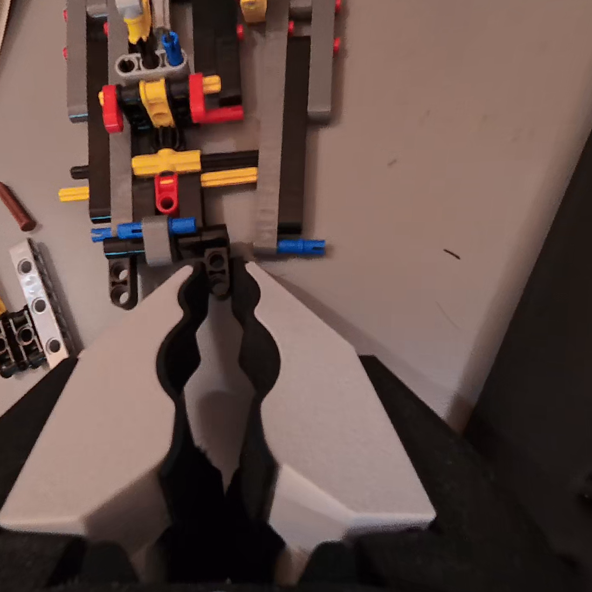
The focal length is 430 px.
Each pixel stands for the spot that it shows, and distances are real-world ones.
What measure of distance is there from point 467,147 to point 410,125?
20mm

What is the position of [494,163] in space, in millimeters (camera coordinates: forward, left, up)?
(157, -62, 42)

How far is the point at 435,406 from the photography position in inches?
5.66

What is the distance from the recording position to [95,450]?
68mm

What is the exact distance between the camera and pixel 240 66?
164mm

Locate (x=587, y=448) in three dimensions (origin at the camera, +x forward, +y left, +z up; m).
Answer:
(0.121, -0.071, -0.039)

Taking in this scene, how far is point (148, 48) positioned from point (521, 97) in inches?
4.97

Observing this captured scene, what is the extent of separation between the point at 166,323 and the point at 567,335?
0.11 meters

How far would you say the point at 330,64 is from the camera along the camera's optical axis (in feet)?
0.51

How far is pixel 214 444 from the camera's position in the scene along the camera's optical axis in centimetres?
14.2

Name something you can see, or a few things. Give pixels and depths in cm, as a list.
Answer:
- lego chassis (166,70): 13.6 cm

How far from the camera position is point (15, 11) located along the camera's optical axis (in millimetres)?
172

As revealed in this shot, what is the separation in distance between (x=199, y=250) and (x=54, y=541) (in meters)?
0.10

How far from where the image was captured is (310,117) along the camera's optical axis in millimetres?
155

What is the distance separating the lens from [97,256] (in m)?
0.15
